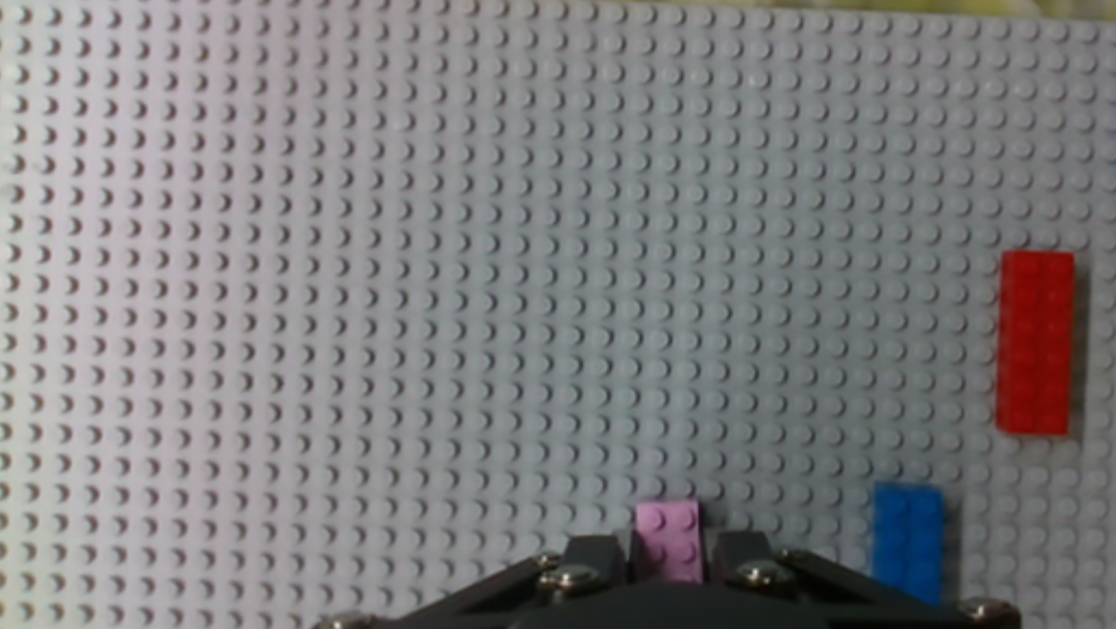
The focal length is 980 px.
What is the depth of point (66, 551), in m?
0.260
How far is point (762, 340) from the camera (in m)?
0.262
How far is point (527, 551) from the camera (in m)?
0.258
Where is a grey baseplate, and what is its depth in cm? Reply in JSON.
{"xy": [479, 266], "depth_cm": 26.1}
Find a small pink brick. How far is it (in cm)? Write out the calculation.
Pixel: (668, 521)
Opposite edges: (643, 544), (700, 541)
Apparent size = √((700 − 643)² + (544 − 541)²) = 57 px
True size ≈ 1.4 cm
Depth = focal length × true size ÷ apparent size = 980 × 1.4 ÷ 57 = 24.1 cm
